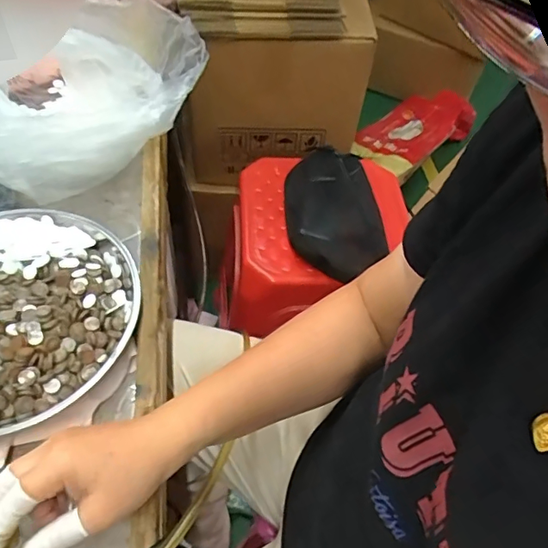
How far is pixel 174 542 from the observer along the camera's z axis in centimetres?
34.4

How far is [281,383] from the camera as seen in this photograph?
0.386 metres

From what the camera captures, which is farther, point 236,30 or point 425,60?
point 425,60

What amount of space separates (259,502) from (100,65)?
518 mm

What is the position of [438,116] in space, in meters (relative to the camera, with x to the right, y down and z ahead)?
(0.508, -0.487, 1.528)

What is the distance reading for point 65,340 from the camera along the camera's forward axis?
41.2cm

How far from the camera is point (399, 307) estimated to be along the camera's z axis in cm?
38.8

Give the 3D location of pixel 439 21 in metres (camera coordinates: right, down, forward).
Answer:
(0.533, -0.810, 1.587)

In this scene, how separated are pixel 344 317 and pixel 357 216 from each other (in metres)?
0.334

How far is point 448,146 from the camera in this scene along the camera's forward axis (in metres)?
1.522

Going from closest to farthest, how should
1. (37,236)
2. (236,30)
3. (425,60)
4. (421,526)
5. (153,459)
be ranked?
(421,526) → (153,459) → (37,236) → (236,30) → (425,60)

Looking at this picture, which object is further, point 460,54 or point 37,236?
point 460,54

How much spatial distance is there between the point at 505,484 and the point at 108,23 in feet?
1.809

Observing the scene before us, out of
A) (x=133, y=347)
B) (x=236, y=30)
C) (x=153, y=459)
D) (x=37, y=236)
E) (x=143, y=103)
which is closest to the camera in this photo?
(x=153, y=459)

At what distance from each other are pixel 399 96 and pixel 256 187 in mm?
1022

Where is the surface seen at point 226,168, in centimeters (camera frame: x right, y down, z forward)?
(-9.4, -20.8, 97.3)

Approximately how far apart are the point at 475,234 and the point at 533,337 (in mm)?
69

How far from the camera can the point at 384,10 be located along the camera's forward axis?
5.031 feet

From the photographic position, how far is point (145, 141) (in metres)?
0.575

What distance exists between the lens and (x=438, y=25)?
160.2cm

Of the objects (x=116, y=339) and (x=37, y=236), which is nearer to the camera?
(x=116, y=339)

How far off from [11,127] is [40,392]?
0.248m

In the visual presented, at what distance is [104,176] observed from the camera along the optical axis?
1.796ft
